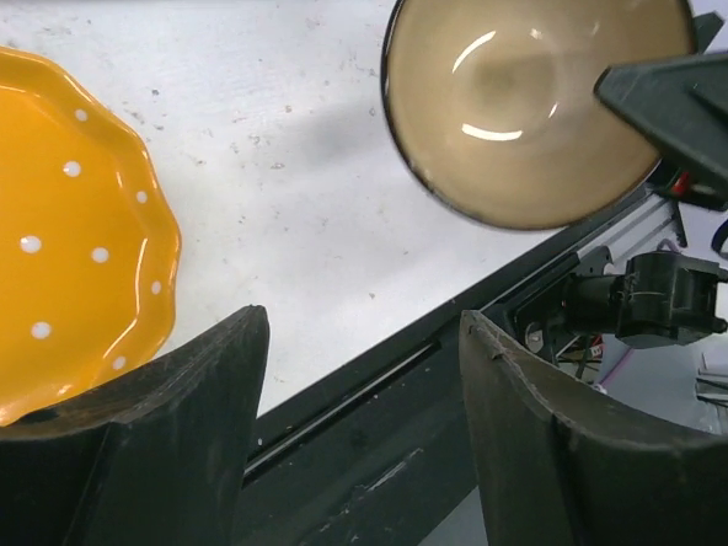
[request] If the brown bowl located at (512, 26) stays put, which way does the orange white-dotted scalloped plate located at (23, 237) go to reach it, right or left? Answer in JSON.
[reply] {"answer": "right"}
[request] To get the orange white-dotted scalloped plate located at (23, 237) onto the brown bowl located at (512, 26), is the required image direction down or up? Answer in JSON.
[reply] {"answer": "up"}
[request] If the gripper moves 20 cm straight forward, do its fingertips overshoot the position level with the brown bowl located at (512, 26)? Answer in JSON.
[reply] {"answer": true}
